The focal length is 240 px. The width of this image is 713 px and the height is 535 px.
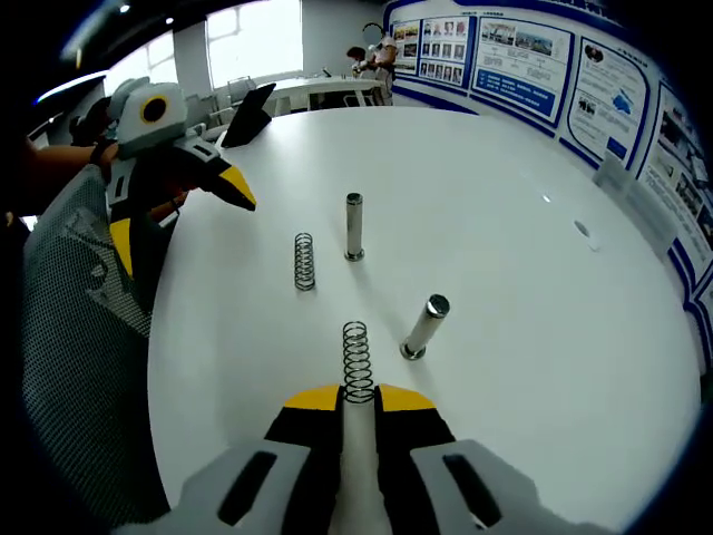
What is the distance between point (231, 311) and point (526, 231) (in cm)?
32.7

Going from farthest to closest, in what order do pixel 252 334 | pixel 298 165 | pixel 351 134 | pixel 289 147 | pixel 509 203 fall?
pixel 351 134, pixel 289 147, pixel 298 165, pixel 509 203, pixel 252 334

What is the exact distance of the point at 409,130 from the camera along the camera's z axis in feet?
1.45

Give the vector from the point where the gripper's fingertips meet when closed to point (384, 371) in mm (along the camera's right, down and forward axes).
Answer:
(11, 0, 15)

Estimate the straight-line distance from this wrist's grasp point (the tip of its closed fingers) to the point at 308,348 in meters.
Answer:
0.05

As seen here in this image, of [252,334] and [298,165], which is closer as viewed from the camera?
[252,334]

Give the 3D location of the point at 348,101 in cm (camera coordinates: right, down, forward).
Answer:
(-12.2, -165.9, 181.2)

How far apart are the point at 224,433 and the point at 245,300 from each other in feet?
0.34

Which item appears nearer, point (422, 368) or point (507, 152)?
point (422, 368)

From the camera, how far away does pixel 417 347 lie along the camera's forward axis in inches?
5.29

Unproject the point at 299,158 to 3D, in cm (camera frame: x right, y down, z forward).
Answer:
(-9.8, -18.4, 33.2)

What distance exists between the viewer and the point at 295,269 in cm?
18.0

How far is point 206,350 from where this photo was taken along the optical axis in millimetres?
141

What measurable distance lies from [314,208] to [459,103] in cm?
303.0

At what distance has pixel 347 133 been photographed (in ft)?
1.36

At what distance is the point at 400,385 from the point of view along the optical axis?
0.441ft

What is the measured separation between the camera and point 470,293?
0.18 m

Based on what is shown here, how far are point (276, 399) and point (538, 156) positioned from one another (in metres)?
0.81

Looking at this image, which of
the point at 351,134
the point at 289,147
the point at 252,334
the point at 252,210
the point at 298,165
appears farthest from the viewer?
the point at 351,134

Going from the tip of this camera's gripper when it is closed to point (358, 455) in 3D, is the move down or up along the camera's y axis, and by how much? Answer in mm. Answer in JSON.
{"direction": "down", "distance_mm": 42}

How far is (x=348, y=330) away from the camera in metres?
0.16

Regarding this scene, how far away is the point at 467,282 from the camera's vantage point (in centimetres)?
18.6

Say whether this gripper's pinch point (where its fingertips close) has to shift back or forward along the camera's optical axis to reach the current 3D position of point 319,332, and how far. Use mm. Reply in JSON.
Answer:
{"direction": "forward", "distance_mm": 31}

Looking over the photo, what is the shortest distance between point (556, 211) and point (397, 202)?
0.958ft

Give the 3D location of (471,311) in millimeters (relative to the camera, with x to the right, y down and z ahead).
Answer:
(87, 29, 169)

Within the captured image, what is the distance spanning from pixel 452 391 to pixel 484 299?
0.08 m

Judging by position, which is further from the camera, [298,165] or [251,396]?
[298,165]
